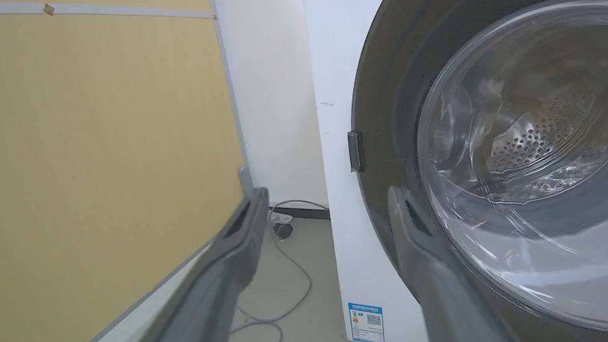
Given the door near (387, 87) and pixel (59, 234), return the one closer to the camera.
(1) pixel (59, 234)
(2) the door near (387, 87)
2
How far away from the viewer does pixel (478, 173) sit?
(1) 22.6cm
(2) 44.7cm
2
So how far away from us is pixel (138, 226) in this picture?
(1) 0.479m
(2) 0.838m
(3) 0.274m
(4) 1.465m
2
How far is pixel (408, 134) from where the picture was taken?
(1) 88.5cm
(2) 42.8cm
2
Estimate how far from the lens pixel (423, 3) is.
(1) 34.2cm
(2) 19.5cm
1
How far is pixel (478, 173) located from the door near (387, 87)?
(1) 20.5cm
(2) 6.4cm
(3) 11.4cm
1
